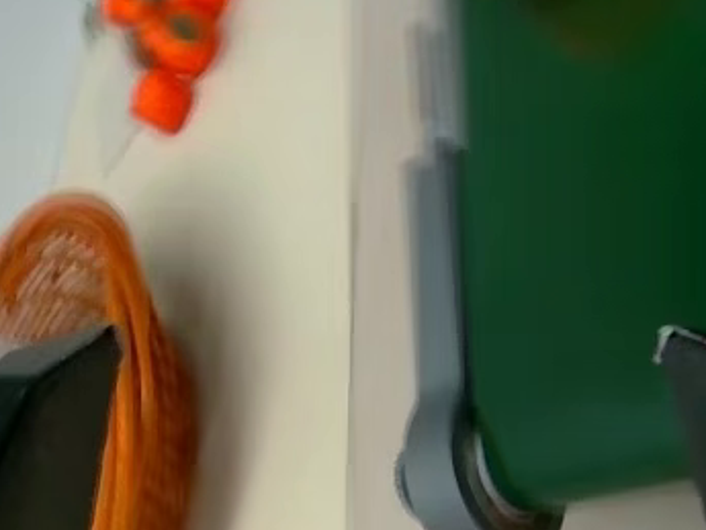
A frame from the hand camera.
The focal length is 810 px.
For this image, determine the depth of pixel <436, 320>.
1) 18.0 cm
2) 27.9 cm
1)

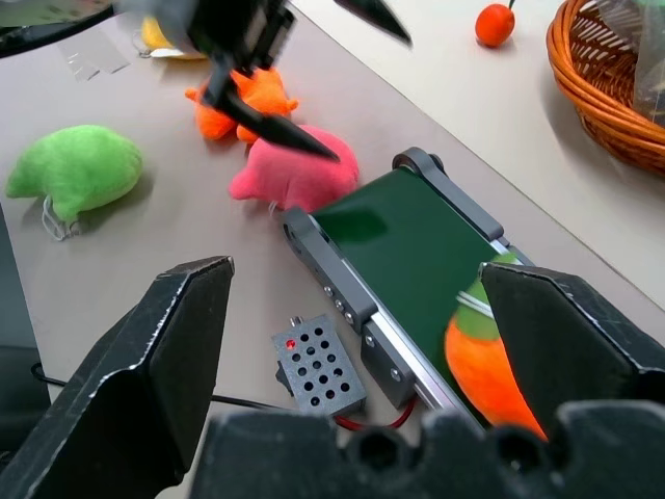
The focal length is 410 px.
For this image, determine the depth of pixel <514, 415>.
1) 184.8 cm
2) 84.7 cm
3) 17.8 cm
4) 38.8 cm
3)

